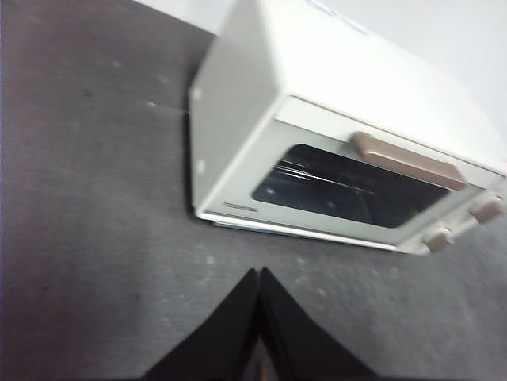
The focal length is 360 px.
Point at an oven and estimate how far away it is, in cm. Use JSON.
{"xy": [333, 152], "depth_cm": 32.4}
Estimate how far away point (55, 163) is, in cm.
36.5
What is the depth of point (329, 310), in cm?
42.4
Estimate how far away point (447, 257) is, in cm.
62.6
